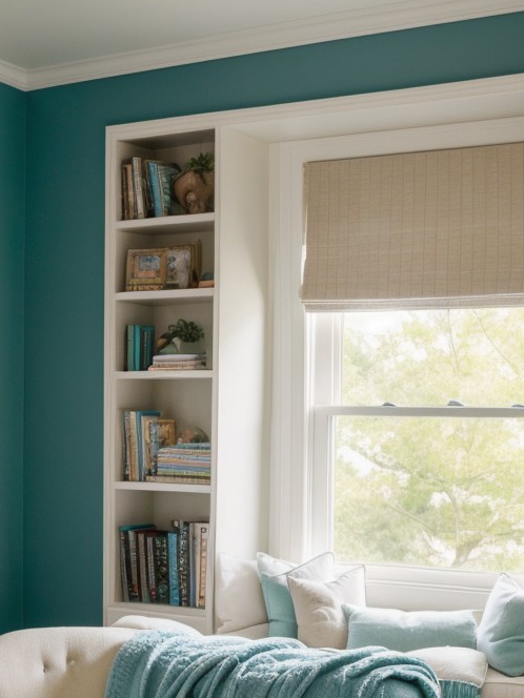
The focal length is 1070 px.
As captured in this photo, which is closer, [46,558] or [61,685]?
[61,685]

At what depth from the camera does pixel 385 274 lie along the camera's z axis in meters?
4.01

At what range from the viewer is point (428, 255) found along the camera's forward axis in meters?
3.94

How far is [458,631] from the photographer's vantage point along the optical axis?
3.60 m

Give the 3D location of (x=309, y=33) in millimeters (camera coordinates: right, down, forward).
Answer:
(171, -1135, 3842)

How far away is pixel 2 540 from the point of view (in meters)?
4.23

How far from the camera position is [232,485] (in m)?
3.99

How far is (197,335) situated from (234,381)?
0.25m

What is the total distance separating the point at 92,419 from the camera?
422 cm

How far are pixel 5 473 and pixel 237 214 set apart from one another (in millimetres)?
1390

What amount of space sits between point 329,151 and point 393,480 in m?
1.29

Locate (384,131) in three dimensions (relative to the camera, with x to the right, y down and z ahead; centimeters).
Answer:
(46, -82, 406)

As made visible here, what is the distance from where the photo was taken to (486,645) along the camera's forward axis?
3.56 meters

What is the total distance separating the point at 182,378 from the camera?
422 cm

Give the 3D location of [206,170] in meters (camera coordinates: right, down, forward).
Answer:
(-0.21, -0.68, 4.09)

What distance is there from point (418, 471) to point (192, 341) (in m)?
0.99

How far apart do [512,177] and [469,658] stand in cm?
166

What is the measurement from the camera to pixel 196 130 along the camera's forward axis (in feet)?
13.1

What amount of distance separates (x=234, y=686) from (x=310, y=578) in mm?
1238

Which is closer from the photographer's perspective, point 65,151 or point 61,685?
point 61,685
